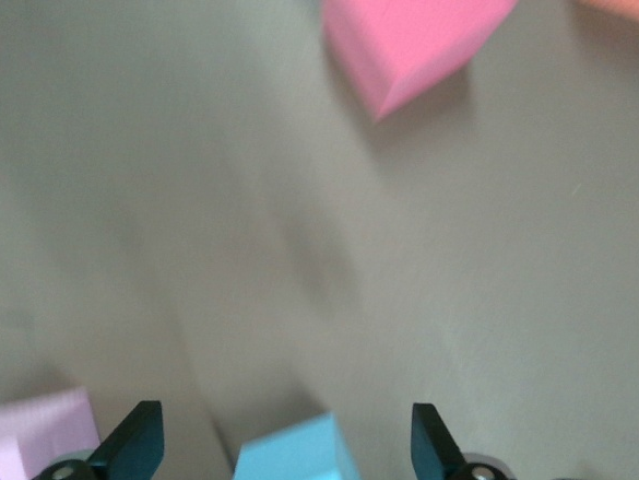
To list the pink block at pixel (395, 46) ahead of the light blue block at pixel (296, 476) when naming things across the image from one edge to the other, which edge, left or right, do you begin at?
right
From the camera's viewpoint, would 'go right of the light blue block at pixel (296, 476)' be a good hint for finding the pink block at pixel (395, 46)?
yes
